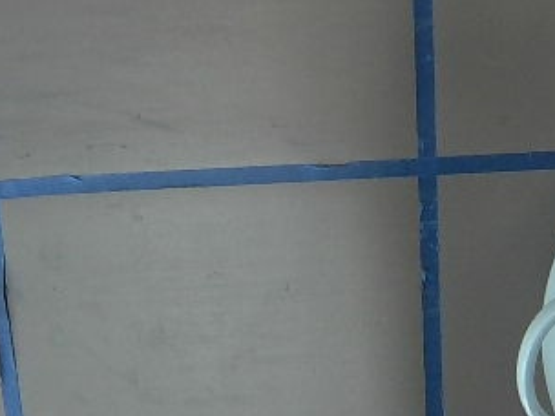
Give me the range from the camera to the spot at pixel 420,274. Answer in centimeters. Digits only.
45.7
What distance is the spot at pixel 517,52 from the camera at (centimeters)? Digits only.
42.7
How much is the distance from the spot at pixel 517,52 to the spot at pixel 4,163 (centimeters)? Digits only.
27.7
